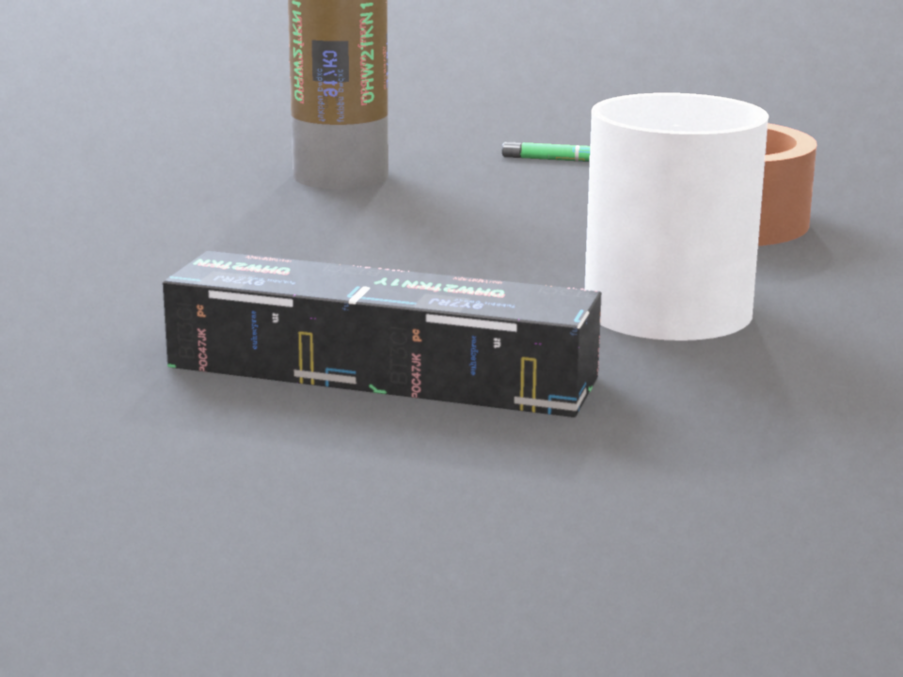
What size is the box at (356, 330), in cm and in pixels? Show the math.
True size ≈ 19.0 cm
Endpoints: (164, 310), (598, 355)
Size in the image = √((598 - 164)² + (355 - 310)²) = 436 px
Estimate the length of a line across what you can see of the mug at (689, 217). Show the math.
True size ≈ 7.9 cm
Endpoints: (588, 213), (759, 220)
Size in the image = √((759 - 588)² + (220 - 213)²) = 171 px
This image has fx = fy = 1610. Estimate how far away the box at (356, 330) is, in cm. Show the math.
Distance = focal length · true size / size in the image = 1610 · 19.0 / 436 = 70.2 cm
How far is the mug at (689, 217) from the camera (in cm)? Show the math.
Distance = focal length · true size / size in the image = 1610 · 7.9 / 171 = 74.4 cm
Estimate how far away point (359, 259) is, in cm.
86.0
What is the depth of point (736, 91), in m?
1.25
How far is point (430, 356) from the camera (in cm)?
67.5
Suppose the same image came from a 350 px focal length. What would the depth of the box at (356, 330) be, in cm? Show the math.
Distance = focal length · true size / size in the image = 350 · 19.0 / 436 = 15.3 cm
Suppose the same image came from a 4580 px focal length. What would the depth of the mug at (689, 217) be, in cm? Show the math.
Distance = focal length · true size / size in the image = 4580 · 7.9 / 171 = 211.6 cm
